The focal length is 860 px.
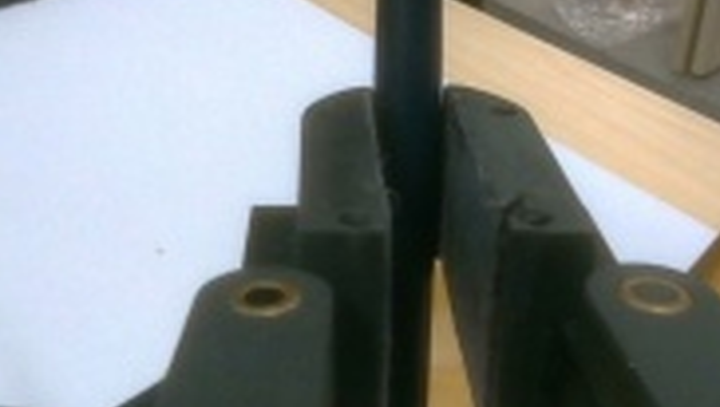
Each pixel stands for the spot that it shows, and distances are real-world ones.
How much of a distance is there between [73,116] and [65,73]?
0.039m

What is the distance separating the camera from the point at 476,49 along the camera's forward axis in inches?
18.75

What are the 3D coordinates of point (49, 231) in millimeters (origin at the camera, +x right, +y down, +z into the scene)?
(-116, 10, 318)

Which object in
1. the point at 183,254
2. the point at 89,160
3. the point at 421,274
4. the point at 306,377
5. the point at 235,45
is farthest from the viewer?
the point at 235,45

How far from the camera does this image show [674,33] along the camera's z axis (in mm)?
1923

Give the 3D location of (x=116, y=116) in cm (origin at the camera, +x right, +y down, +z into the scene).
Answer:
(-10.9, -3.9, 37.8)

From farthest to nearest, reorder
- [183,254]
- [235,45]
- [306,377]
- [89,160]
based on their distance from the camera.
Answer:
1. [235,45]
2. [89,160]
3. [183,254]
4. [306,377]

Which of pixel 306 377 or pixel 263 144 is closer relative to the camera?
pixel 306 377

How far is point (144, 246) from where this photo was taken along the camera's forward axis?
0.311 metres

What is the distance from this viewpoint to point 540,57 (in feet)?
1.545

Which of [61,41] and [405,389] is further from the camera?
[61,41]

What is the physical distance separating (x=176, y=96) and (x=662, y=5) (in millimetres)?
1894

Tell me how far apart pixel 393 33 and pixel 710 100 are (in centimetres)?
178.4

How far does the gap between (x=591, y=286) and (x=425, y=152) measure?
0.086 feet

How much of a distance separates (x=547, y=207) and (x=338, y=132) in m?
0.024

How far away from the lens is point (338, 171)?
82 mm

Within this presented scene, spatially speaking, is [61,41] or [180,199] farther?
[61,41]

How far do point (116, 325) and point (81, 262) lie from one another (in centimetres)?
3.5

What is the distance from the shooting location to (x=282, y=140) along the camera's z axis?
1.202 ft

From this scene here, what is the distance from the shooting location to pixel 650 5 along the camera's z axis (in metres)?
2.049

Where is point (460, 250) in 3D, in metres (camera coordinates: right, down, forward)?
(0.010, 0.005, 0.089)

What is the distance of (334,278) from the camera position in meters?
0.075

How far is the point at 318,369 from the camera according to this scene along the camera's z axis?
62 mm
